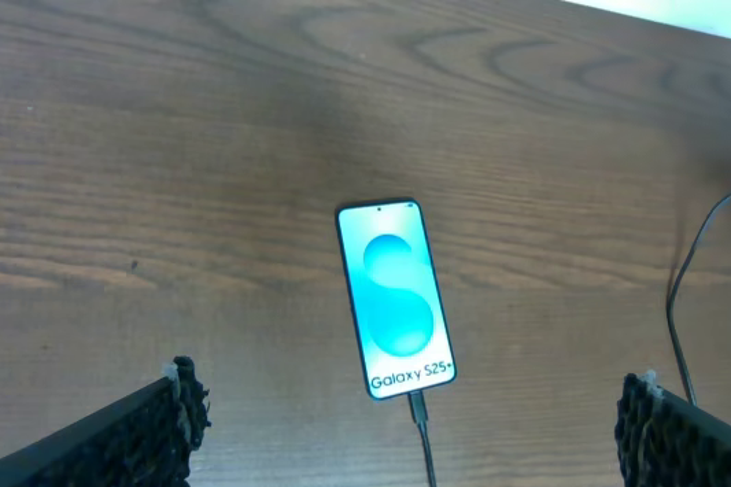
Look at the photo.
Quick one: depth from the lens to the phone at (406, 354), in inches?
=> ~14.1 inches
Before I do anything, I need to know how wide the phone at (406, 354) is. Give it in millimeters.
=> ~75 millimeters
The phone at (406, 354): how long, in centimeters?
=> ~15.8 centimeters
